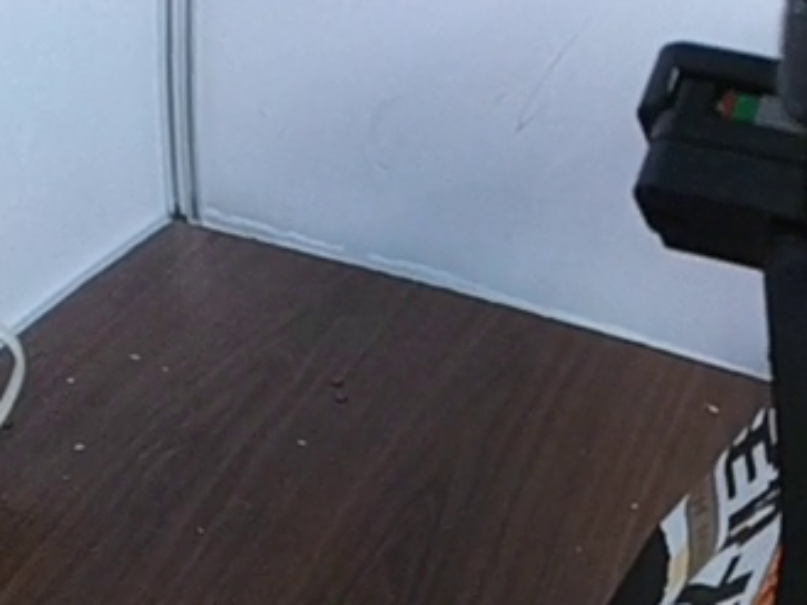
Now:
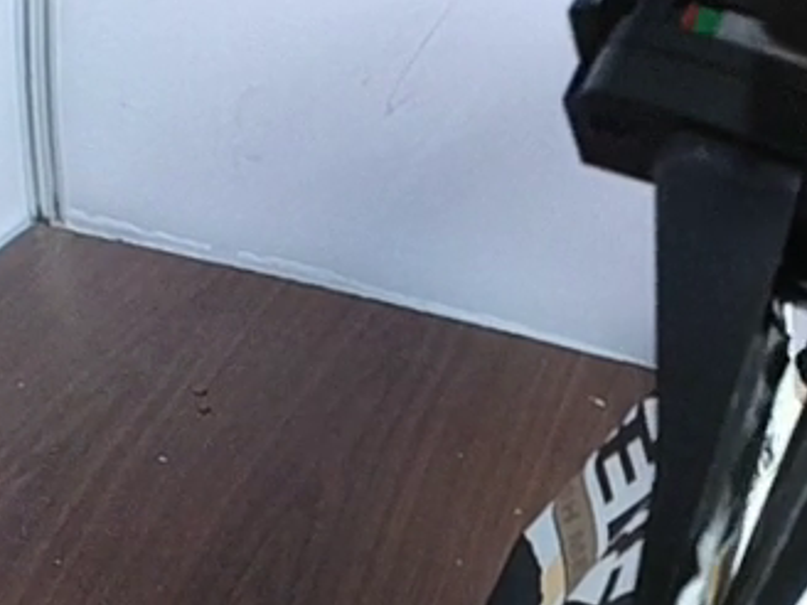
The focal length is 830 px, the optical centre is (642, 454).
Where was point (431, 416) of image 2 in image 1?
[555, 415]
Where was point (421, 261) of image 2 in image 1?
[546, 270]
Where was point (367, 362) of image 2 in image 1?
[495, 362]
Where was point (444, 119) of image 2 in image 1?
[571, 137]
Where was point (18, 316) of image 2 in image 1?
[160, 305]
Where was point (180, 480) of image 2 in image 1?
[318, 463]
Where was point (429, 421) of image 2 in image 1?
[553, 419]
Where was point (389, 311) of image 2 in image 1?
[516, 315]
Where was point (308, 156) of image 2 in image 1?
[441, 167]
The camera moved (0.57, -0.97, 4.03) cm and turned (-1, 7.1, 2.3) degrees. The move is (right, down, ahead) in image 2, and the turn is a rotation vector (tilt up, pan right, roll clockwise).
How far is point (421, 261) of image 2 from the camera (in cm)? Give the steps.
Same point in image 1: (546, 270)
Lens distortion: too large to triangulate
Estimated depth ≈ 73.2 cm
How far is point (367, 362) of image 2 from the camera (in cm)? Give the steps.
Same point in image 1: (495, 362)
Lens distortion: too large to triangulate
Estimated depth ≈ 61.9 cm
